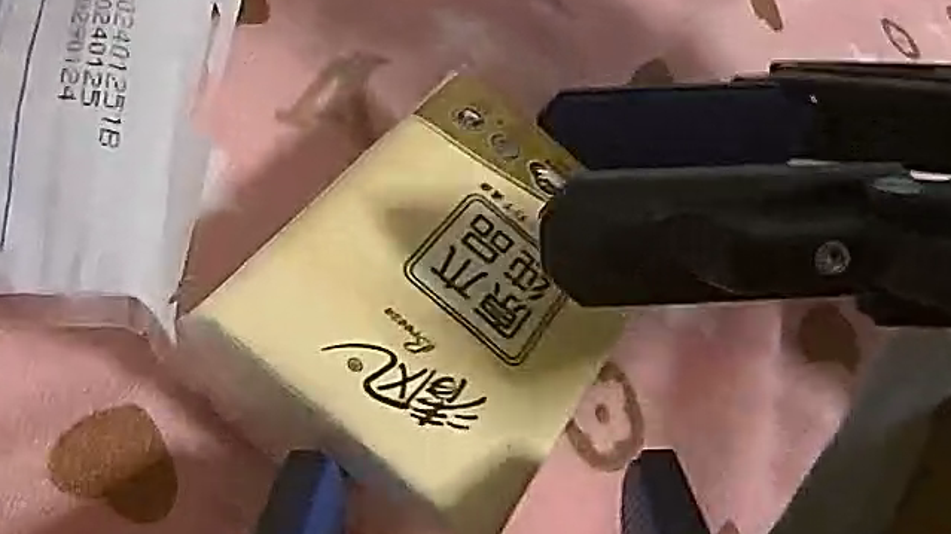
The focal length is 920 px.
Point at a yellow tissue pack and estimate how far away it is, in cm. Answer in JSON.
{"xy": [404, 333], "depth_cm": 12.7}
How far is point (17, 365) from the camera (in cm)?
12.1
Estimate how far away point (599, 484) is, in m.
0.16
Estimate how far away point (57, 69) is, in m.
0.11
